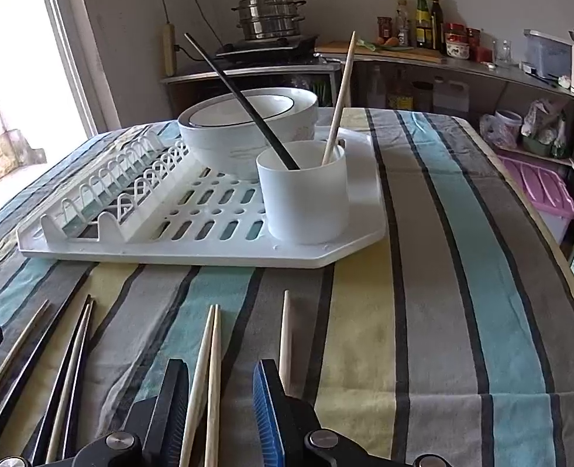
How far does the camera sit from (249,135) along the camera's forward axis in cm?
32.4

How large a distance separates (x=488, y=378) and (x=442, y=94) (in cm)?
142.6

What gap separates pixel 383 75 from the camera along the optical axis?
4.544ft

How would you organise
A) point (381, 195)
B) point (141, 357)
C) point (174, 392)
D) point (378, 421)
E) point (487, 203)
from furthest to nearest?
point (487, 203) → point (381, 195) → point (141, 357) → point (378, 421) → point (174, 392)

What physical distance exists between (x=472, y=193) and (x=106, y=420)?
0.39m

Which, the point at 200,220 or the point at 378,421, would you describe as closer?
the point at 378,421

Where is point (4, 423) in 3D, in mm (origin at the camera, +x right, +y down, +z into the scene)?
(-179, 120, 155)

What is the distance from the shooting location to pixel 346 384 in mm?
186

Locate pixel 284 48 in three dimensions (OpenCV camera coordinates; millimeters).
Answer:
(19, -658, 1167)

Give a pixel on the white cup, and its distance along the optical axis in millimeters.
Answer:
(305, 193), 251 millimeters

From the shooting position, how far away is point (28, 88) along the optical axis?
6.100 feet

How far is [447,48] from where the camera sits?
122.4 cm

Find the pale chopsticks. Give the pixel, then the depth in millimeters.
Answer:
[212,415], 169 millimeters

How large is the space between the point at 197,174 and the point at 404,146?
27.1 cm

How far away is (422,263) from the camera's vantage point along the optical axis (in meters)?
0.27

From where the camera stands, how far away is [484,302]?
22.7 centimetres

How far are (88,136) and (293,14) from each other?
947 millimetres

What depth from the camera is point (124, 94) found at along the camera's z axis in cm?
120.1

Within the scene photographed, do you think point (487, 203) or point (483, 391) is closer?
point (483, 391)
